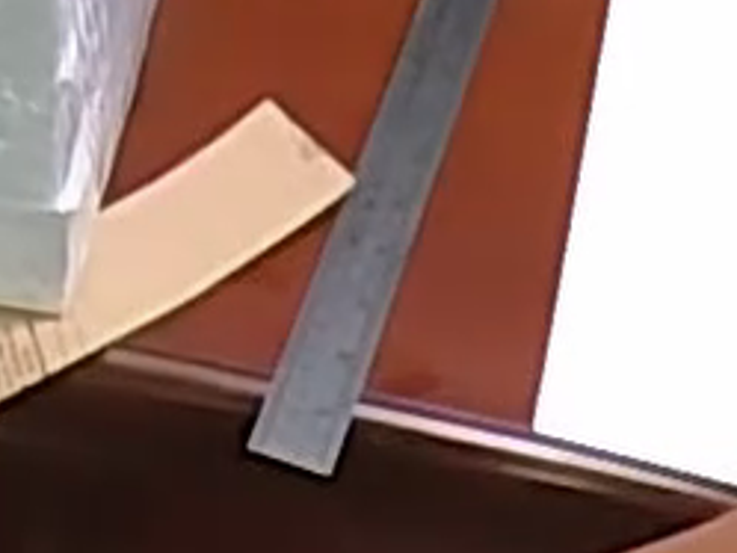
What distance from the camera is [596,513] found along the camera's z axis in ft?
2.256

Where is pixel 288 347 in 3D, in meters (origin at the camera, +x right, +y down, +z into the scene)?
(-0.027, 0.024, 0.659)

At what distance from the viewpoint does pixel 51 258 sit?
640 mm

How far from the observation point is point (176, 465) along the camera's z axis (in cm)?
69.1

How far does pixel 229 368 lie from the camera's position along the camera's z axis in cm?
66.7

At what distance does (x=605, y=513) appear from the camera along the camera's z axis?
0.687 meters

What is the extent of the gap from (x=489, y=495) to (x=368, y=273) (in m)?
0.087

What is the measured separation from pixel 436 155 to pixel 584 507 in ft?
0.487

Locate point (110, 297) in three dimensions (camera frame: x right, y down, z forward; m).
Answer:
(-0.089, 0.007, 0.672)

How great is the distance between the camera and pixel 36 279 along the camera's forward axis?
0.647 meters

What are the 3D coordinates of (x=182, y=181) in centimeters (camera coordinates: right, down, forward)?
(-6.7, -3.4, 70.3)

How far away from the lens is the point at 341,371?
0.665 m

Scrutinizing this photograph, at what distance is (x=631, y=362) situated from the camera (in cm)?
94.1

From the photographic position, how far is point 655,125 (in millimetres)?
890
